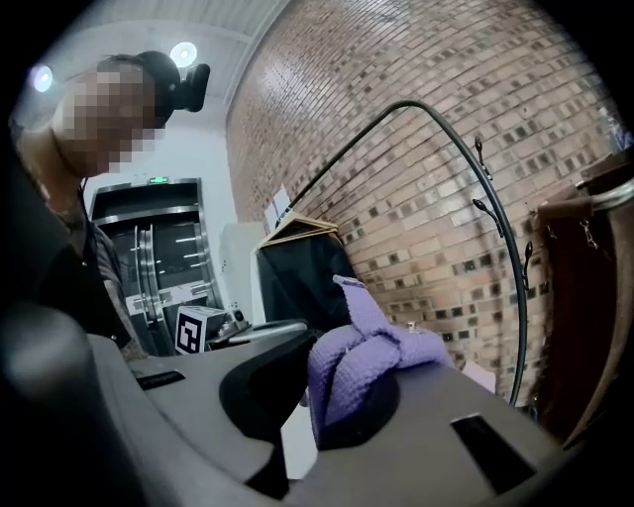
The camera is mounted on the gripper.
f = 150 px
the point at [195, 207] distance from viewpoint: 196.3 cm.
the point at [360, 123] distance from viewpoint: 63.5 cm.
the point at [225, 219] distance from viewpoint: 221.0 cm.
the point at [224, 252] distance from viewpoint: 146.8 cm.
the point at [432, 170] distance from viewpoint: 47.4 cm.
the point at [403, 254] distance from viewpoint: 63.1 cm.
